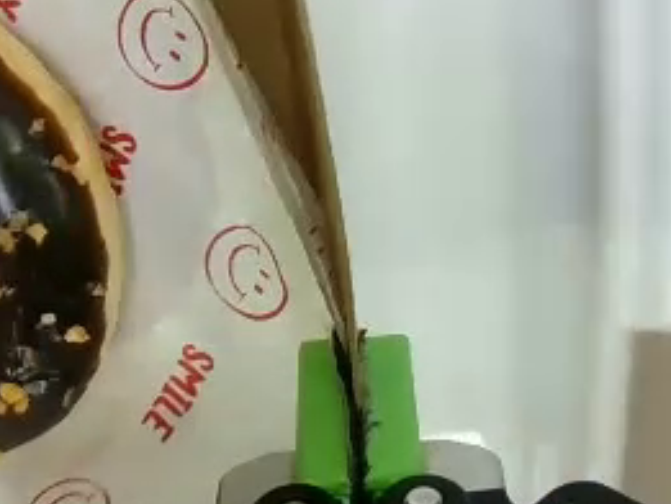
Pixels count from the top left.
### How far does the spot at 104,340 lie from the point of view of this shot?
16.7 cm.

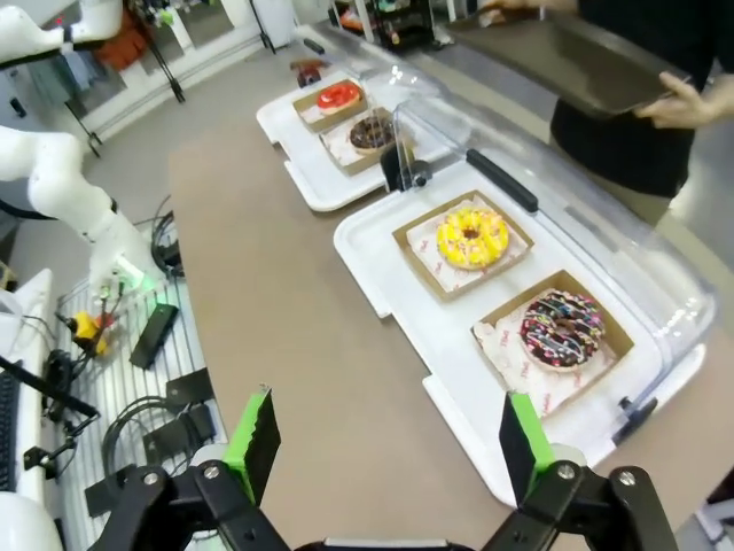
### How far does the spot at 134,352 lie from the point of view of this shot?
77.2 cm.

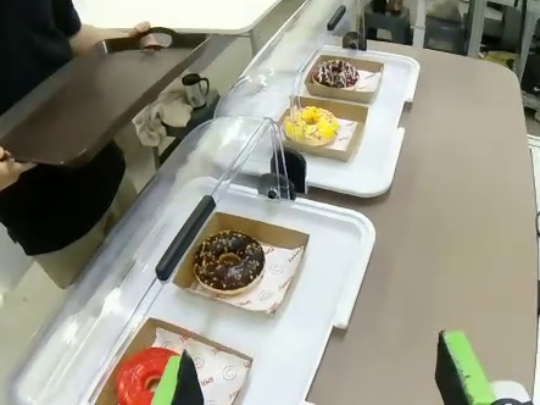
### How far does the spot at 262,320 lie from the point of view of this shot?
51.1 cm.

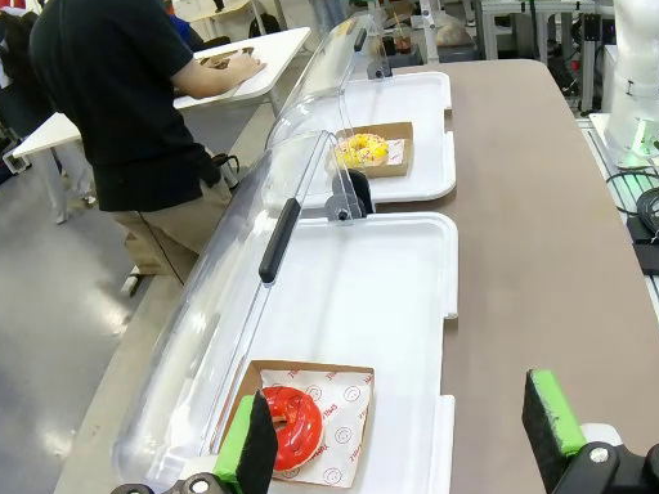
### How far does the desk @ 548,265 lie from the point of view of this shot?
56.0 cm.

